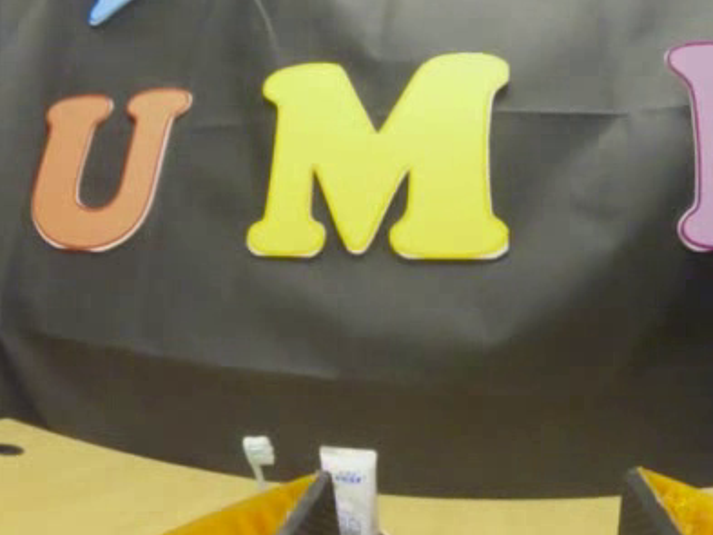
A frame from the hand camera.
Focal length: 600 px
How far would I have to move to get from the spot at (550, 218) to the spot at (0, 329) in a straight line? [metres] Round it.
1.00 metres.
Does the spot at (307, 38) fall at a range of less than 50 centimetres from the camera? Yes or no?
No.
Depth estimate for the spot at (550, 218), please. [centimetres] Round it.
66 centimetres.
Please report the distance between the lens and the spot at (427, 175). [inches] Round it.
29 inches.
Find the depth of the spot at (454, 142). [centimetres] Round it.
73 centimetres.
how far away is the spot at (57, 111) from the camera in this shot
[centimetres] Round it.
101 centimetres.
